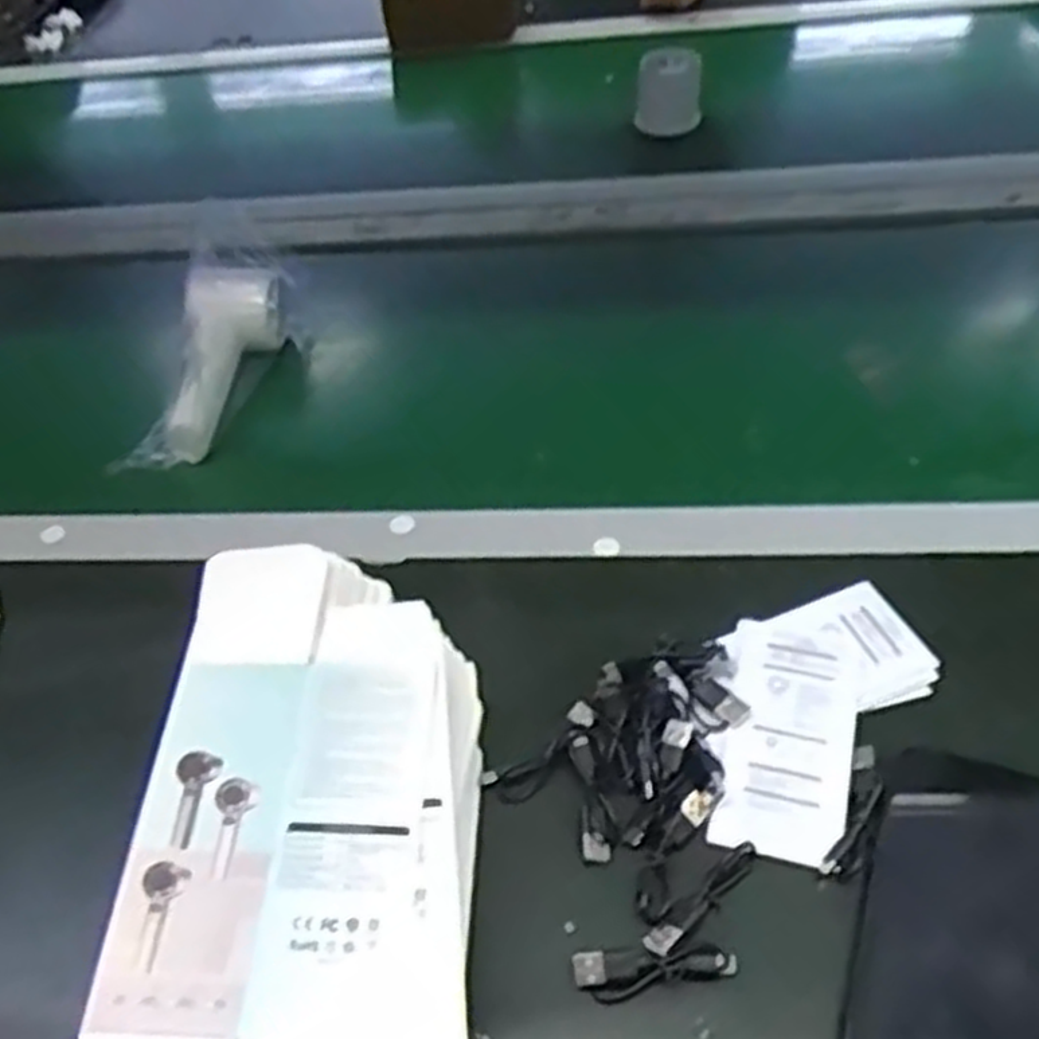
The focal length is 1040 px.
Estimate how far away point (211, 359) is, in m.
0.657
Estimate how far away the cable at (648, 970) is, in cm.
42.6
